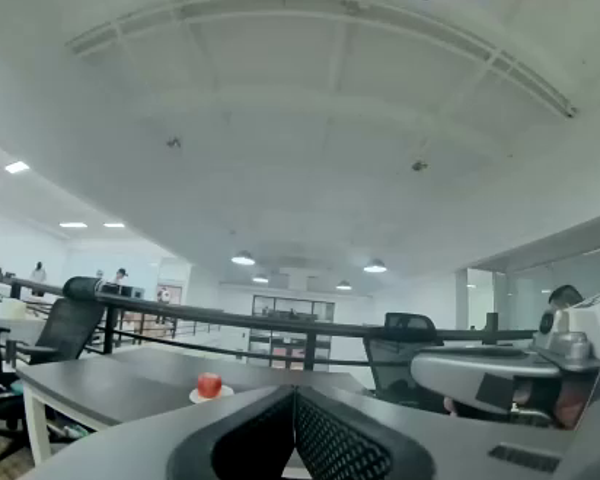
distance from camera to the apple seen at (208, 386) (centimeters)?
49.9
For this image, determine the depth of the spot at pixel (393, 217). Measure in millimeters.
4722
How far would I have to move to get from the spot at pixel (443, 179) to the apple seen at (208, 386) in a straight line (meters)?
4.313
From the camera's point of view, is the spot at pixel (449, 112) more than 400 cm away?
No
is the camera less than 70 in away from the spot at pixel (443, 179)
No
